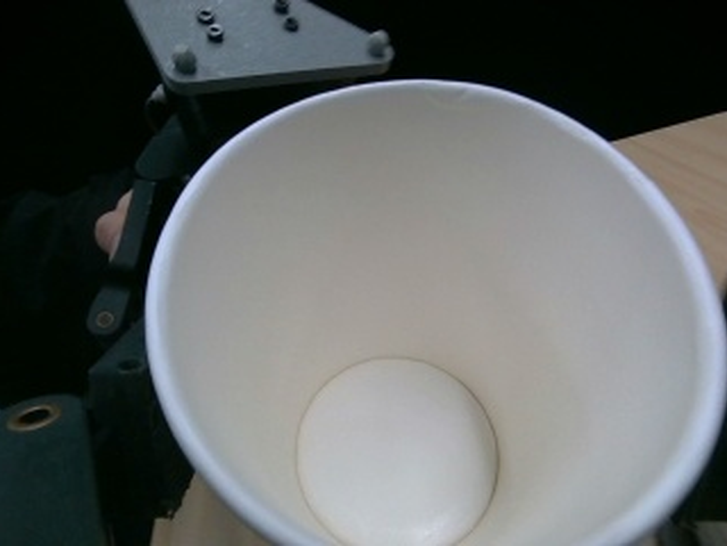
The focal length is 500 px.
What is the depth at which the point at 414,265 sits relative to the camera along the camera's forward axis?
0.348 ft

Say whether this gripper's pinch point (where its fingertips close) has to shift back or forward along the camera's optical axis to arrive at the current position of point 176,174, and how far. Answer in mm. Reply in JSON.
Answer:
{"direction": "forward", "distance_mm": 54}

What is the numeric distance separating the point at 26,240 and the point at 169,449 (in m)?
0.284

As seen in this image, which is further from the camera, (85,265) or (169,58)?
(85,265)

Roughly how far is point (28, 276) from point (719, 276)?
1.432ft

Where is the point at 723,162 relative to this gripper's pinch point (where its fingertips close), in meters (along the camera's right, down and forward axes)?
(0.319, -0.107, 0.335)

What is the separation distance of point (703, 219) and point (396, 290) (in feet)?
1.217

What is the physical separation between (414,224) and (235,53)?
0.241 feet

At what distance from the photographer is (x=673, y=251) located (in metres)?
0.068

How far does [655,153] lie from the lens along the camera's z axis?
1.610 ft

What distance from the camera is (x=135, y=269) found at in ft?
0.507

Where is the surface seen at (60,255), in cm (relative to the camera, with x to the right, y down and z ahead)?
(-17.6, -1.0, 28.4)

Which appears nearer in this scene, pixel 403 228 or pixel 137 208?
pixel 403 228

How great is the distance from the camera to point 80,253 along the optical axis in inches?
10.97

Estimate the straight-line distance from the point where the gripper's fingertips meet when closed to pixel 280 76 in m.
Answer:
0.068

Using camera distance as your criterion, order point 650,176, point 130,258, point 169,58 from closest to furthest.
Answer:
point 169,58 → point 130,258 → point 650,176

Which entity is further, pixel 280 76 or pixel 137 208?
pixel 137 208

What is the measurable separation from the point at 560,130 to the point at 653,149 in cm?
50.7

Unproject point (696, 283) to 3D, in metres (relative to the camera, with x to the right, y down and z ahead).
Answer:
(0.044, 0.001, 0.065)

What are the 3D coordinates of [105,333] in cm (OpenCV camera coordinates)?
(-7.8, 1.8, 14.8)

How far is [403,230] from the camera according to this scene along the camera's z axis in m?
0.100

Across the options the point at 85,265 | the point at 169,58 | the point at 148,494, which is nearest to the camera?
the point at 148,494

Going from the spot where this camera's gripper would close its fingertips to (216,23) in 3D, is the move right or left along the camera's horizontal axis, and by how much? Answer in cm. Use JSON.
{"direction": "left", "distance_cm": 4.8}

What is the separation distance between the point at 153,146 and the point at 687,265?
0.538ft

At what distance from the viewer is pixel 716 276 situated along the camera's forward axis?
32.3 centimetres

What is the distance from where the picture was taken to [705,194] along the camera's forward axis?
0.410m

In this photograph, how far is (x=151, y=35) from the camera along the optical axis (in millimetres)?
130
